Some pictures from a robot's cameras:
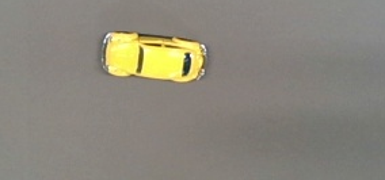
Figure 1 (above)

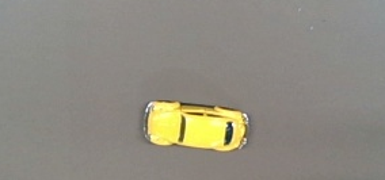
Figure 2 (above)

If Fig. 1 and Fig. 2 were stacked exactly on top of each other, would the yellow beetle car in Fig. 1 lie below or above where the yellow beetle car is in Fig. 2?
above
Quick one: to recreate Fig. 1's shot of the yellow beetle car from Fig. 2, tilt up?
no
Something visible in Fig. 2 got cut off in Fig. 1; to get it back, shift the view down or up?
up
